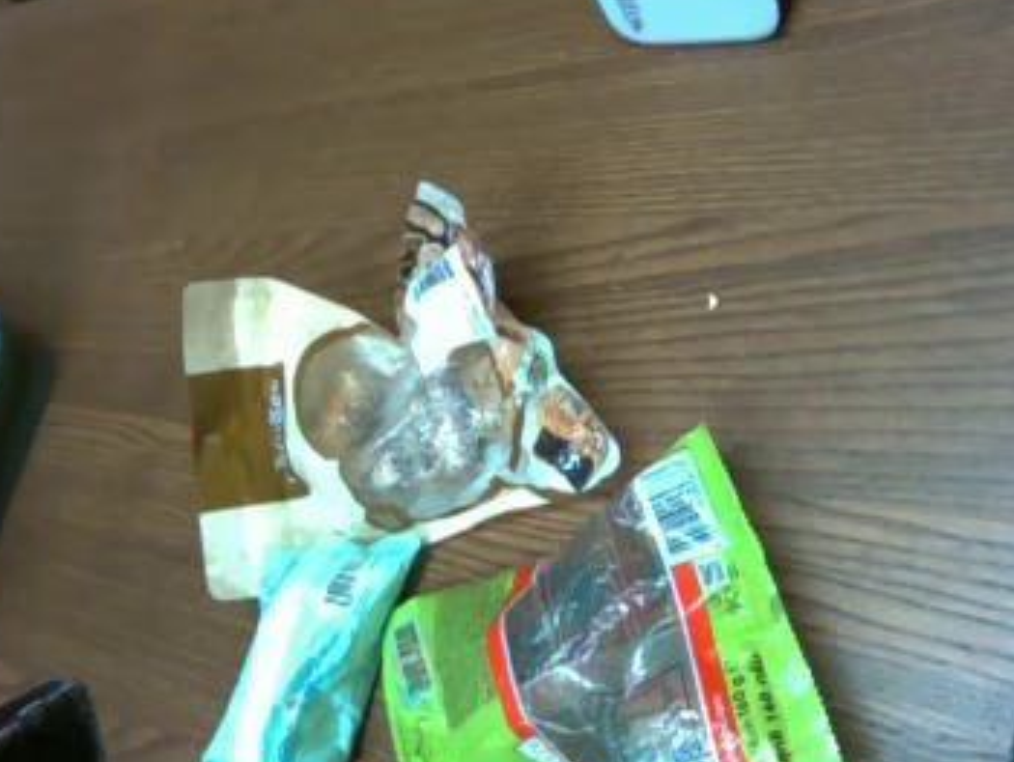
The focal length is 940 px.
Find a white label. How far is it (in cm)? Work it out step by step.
Position in the image: (670, 493)
Edges: (658, 464), (698, 561)
Span in pixels = √((698 - 658)² + (561 - 464)²) = 105 px
True span ≈ 3.9 cm
Depth = focal length × true span / span in pixels = 940 × 3.9 / 105 = 34.9 cm
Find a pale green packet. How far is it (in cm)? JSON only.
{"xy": [606, 714], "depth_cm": 32.6}
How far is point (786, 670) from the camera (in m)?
0.311
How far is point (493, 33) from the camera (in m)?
0.535
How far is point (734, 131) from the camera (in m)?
0.430
